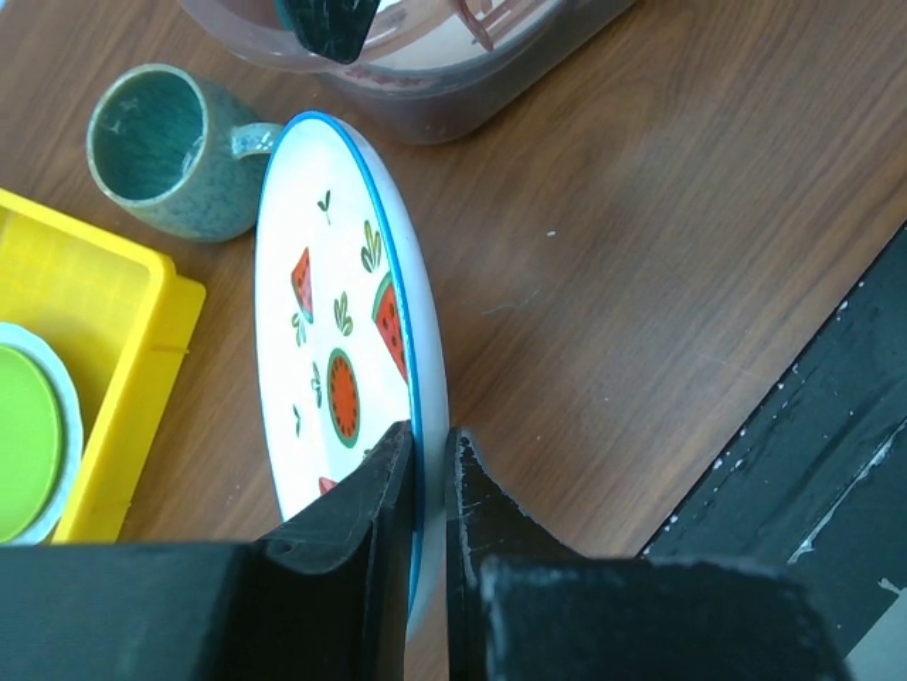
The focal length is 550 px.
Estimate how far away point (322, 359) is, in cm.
25.2
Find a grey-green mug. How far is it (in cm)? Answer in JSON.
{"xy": [175, 148], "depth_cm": 40.5}
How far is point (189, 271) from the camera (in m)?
0.424
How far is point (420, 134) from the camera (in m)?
0.359
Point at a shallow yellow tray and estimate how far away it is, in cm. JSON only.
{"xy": [105, 298], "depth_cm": 43.9}
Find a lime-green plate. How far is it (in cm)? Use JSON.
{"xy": [30, 410], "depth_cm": 40.6}
